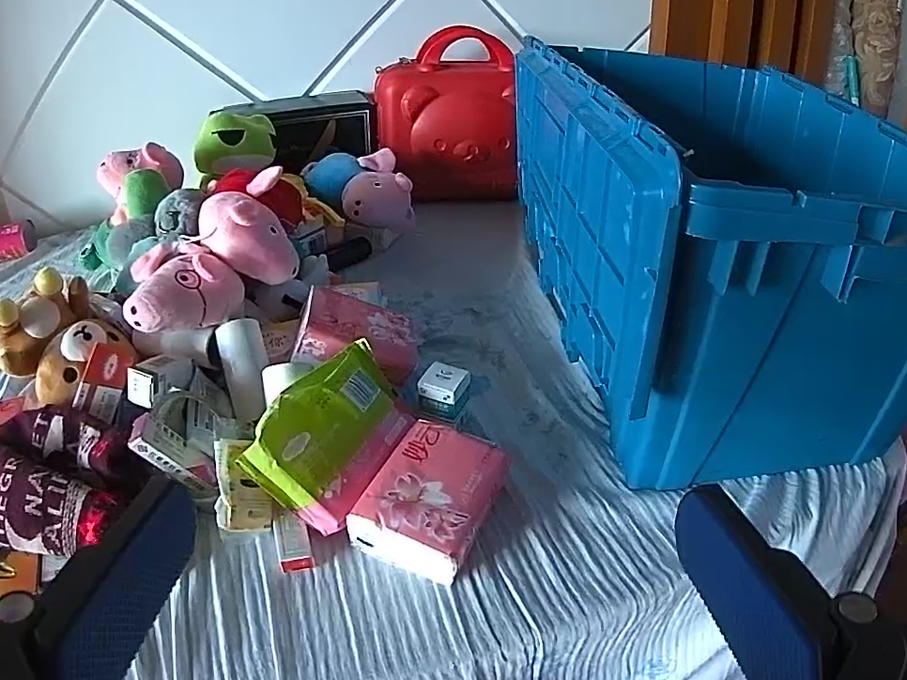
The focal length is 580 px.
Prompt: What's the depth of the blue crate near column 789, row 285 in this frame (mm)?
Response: 322

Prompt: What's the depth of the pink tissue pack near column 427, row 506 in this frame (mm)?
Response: 404

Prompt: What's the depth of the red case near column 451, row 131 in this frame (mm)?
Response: 884

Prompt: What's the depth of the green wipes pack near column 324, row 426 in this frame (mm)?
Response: 439

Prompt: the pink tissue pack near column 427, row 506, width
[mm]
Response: 89

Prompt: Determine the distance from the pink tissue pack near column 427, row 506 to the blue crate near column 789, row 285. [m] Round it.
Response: 0.29

